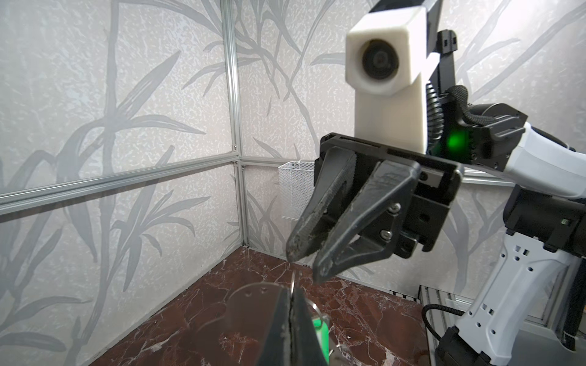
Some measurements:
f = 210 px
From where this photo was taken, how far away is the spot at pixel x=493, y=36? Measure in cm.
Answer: I'd estimate 49.0 centimeters.
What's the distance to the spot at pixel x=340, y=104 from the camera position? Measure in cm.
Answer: The camera is 68.1 centimeters from the spot at pixel x=340, y=104.
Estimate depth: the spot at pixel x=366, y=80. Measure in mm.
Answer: That's 121 millimeters.
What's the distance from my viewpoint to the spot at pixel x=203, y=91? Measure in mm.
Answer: It's roughly 733 millimeters from the lens.
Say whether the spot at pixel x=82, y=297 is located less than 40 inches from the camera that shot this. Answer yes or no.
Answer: yes
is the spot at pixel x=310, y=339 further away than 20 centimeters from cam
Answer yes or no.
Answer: no
